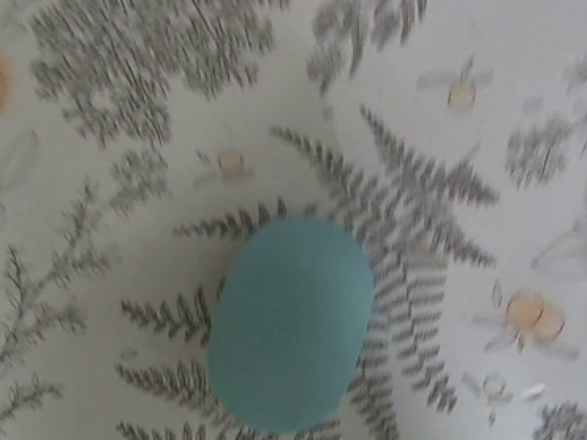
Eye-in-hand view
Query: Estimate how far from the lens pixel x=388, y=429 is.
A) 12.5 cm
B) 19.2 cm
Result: B
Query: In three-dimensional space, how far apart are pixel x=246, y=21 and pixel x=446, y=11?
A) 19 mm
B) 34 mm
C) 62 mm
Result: C
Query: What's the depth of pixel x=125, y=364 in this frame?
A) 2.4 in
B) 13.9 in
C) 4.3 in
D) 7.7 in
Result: D
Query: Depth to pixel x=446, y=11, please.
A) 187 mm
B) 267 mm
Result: A
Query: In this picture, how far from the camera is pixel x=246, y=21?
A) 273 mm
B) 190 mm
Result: B
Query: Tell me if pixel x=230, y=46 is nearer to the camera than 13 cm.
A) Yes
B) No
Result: B
